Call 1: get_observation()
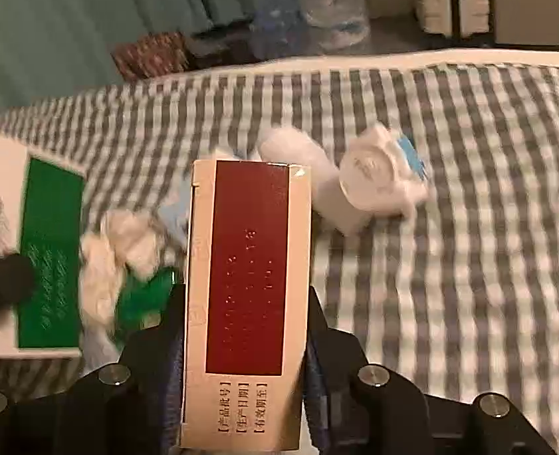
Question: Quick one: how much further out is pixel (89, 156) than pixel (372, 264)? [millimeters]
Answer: 132 mm, approximately.

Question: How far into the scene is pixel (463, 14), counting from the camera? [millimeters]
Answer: Roughly 1251 mm.

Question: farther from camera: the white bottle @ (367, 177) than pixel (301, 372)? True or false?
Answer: true

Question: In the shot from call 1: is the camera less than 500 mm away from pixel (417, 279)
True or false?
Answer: true

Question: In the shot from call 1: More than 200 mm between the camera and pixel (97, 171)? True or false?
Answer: true

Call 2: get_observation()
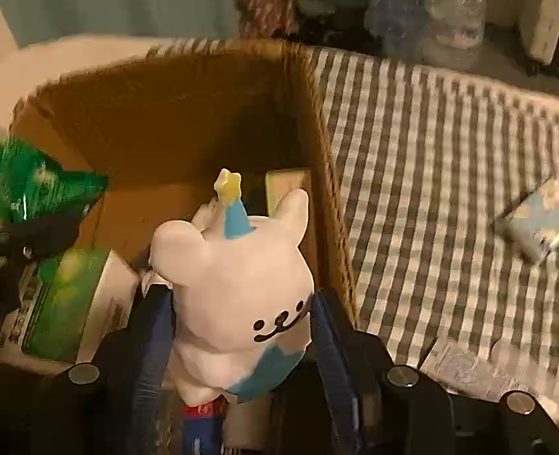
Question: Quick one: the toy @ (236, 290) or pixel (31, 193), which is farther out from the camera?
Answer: I'd go with pixel (31, 193).

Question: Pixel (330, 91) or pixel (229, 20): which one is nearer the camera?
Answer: Pixel (330, 91) is nearer.

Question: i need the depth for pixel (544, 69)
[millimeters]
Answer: 1304 mm.

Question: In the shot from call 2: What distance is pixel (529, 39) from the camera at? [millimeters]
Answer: Approximately 1285 mm.

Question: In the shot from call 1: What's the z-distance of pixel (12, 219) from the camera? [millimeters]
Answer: Estimated at 138 mm.

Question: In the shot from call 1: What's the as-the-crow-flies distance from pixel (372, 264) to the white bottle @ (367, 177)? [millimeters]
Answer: Somewhere around 56 mm.

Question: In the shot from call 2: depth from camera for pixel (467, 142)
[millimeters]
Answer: It's about 363 mm away.

